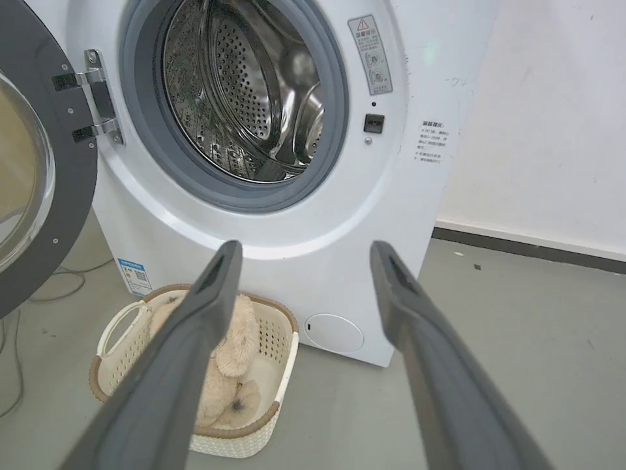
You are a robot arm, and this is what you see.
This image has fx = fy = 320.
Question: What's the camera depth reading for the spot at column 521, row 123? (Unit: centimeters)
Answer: Maybe 76.0 cm.

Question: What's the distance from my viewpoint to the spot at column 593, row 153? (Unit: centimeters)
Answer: The depth is 75.4 cm.

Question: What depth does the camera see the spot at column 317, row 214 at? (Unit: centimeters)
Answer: The camera is 47.6 cm from the spot at column 317, row 214.

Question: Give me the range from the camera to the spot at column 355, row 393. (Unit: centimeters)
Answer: It's roughly 59.8 cm from the lens.

